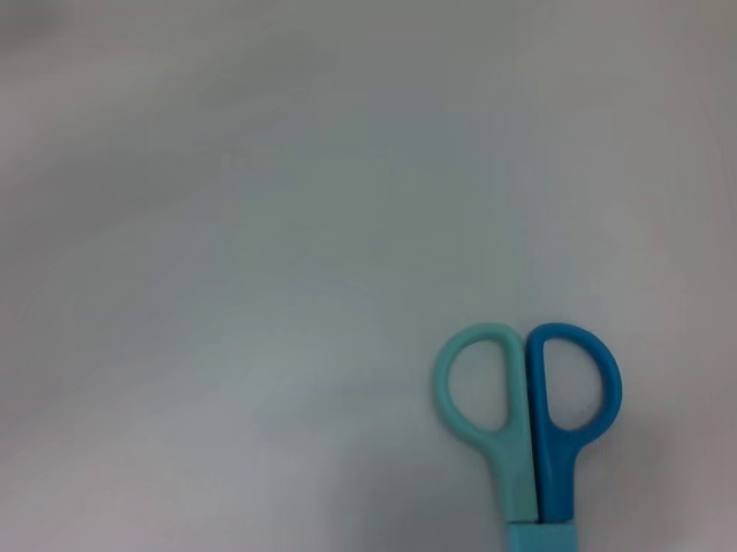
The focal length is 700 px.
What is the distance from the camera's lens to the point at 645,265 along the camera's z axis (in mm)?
217

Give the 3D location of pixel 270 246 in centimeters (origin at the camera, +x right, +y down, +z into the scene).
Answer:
(-3.3, -1.0, 21.6)

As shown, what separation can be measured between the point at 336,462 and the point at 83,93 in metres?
0.144

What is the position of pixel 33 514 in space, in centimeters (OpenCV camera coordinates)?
(-9.4, 6.5, 19.3)

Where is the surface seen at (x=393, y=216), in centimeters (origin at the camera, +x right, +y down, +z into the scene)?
(0.5, -1.9, 22.0)

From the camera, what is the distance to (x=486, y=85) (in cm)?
23.5

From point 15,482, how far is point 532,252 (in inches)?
6.45

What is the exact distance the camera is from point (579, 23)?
24.2cm

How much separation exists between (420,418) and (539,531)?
0.043 metres

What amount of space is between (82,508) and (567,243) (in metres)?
0.161

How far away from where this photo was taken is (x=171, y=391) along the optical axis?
0.203 m

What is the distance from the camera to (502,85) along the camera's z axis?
0.770 feet

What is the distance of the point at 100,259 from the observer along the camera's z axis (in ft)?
0.701

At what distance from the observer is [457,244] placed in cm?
21.8

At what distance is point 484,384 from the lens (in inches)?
8.08

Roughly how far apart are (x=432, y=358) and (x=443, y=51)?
0.106 metres

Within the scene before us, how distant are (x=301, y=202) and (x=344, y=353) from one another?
0.165 feet

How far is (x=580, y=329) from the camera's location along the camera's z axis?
20.7 centimetres
